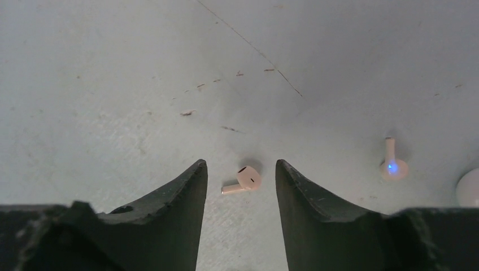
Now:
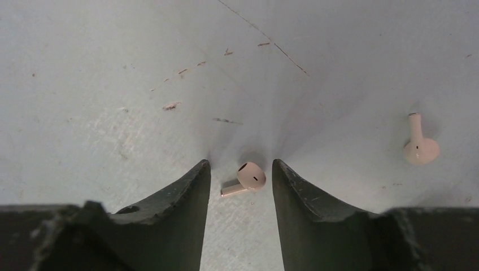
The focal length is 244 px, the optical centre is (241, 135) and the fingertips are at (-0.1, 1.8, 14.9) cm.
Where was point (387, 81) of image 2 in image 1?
[368, 109]
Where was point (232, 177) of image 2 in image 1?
[233, 177]
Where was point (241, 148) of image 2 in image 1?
[242, 153]
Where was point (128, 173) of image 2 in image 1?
[144, 165]
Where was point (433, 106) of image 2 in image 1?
[405, 133]
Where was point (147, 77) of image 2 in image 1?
[171, 87]
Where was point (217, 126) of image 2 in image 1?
[224, 133]
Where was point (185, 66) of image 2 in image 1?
[203, 81]
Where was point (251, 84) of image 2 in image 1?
[256, 101]
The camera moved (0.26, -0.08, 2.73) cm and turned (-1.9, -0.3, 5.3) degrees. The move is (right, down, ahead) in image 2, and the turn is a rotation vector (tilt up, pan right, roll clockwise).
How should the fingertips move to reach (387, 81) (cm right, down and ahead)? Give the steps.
In image 1: (368, 109)
Lens distortion: small
Without the rotation = (368, 109) rotated by (1.9, 0.3, -5.3) degrees = (367, 89)
Shift in x = 367 - 387 = -20 px
Pixels from centre = 367 - 241 = 126 px
Depth = (focal length · move right - pixels from centre · move ahead) / shift = (244 · 0.26 - 126 · 2.73) / (-20) = (63.44 - 343.98) / (-20) = -280.54 / (-20) = 14.0 cm
Right of the camera = (x - centre x) · depth / focal length = (387 - 241) · 14.0 / 244 = 8.4 cm
Down from the camera = (y - centre y) · depth / focal length = (81 - 135) · 14.0 / 244 = -3.1 cm
Offset = (right, down, depth) - fingertips = (8.4, -3.1, 14.0) - (-0.1, 1.8, 14.9) = (8.5, -4.9, -0.9) cm
Between the fingers? no
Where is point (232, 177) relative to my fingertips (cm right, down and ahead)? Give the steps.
In image 1: (233, 177)
Lens distortion: small
Without the rotation = (233, 177) rotated by (1.9, 0.3, -5.3) degrees = (238, 169)
Shift in y = 169 - 177 = -8 px, too small to triangulate
Estimated depth ≈ 15.5 cm
Right of the camera = (x - centre x) · depth / focal length = (232 - 241) · 15.5 / 244 = -0.6 cm
Down from the camera = (y - centre y) · depth / focal length = (177 - 135) · 15.5 / 244 = 2.7 cm
Offset = (right, down, depth) - fingertips = (-0.6, 2.7, 15.5) - (-0.1, 1.8, 14.9) = (-0.5, 0.9, 0.6) cm
Between the fingers? yes
